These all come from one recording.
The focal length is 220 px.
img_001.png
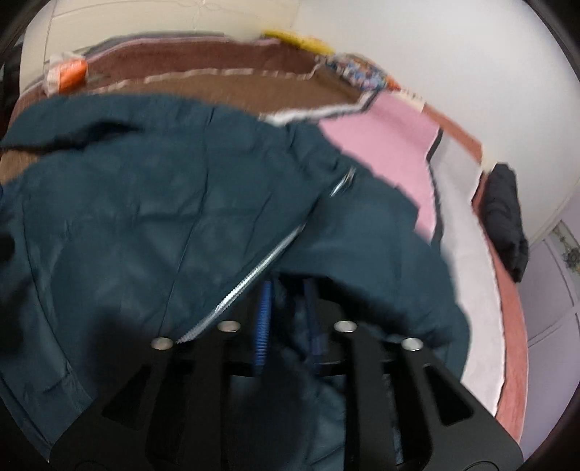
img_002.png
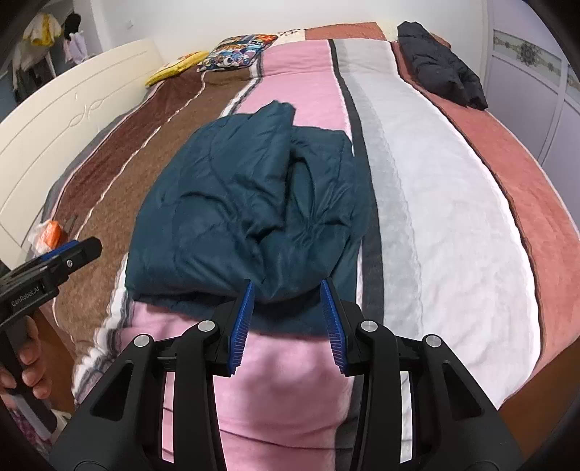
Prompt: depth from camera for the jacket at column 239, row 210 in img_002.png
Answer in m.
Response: Estimated at 0.187m.

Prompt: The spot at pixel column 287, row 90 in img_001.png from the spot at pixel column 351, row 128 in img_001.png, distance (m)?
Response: Around 0.217m, point to point.

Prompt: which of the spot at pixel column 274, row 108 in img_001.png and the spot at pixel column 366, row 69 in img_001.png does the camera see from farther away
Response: the spot at pixel column 366, row 69 in img_001.png

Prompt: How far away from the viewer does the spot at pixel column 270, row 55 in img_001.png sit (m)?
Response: Estimated at 0.809m.

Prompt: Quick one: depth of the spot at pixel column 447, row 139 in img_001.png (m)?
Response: Looks like 0.789m.

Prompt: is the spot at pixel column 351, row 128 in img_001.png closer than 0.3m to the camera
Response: No

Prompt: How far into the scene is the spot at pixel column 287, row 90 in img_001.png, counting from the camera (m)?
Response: It's about 0.543m away.

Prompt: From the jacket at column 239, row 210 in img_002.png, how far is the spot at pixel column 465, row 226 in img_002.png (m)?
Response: It's about 0.326m.

